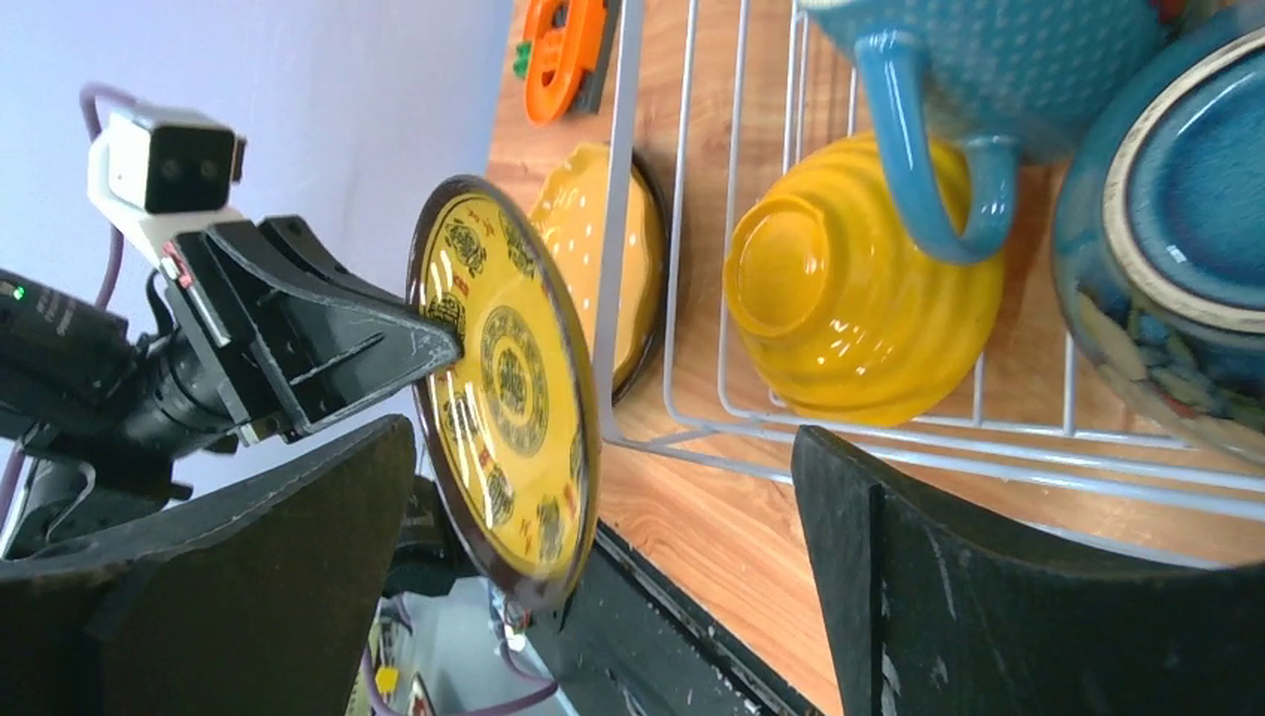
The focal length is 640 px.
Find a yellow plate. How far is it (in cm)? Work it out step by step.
Location: (507, 410)
Edges: (480, 180), (528, 607)
Apparent size = √((528 - 480)² + (607 - 180)²) = 430 px
Physical size ≈ 14.8 cm
Depth = focal length · physical size / apparent size = 640 · 14.8 / 430 = 22.0 cm
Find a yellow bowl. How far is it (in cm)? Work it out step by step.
Location: (862, 319)
Edges: (759, 202), (952, 386)
Apparent size = √((952 - 759)² + (386 - 202)²) = 267 px
Physical size ≈ 10.0 cm
Depth = focal length · physical size / apparent size = 640 · 10.0 / 267 = 24.0 cm
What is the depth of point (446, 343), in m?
0.266
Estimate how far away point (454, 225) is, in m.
0.239
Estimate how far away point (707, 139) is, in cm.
40.7
